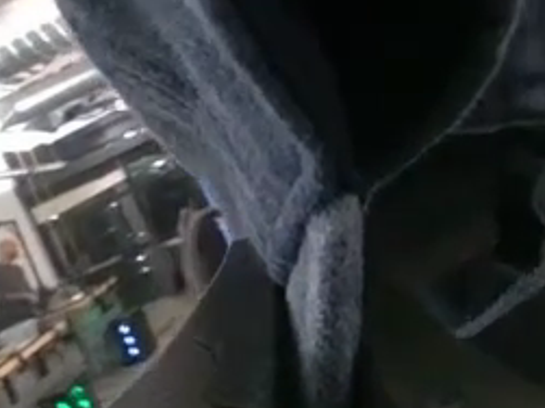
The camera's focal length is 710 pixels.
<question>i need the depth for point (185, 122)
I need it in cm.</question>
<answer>9.7 centimeters.</answer>
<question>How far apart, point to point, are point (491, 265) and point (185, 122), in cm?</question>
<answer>9.0 centimeters.</answer>
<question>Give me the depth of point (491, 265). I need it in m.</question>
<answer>0.159 meters.</answer>
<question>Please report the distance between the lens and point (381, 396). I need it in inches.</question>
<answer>2.6 inches.</answer>
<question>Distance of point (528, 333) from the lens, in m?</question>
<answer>0.169 meters.</answer>
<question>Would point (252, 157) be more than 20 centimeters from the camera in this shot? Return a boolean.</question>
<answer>False</answer>
